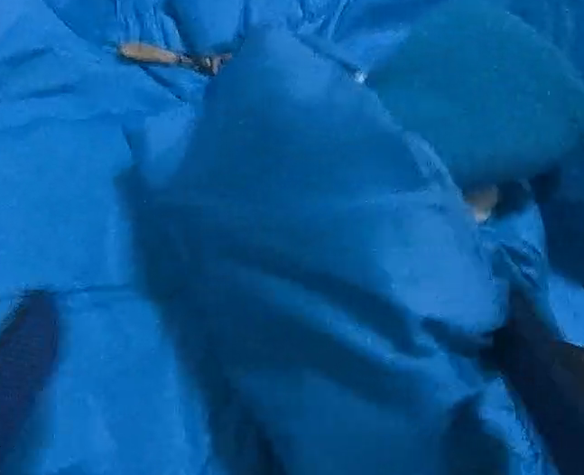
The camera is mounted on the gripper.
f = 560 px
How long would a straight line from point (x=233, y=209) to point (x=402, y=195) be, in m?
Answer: 0.040
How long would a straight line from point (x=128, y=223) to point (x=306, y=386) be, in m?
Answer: 0.082
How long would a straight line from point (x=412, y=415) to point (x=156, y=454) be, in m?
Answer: 0.072
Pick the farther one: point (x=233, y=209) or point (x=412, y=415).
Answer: point (x=233, y=209)
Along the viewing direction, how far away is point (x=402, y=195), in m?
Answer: 0.109
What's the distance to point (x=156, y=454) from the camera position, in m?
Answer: 0.137
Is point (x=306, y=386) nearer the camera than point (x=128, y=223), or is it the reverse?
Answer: point (x=306, y=386)
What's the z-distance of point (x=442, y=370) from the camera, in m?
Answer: 0.102
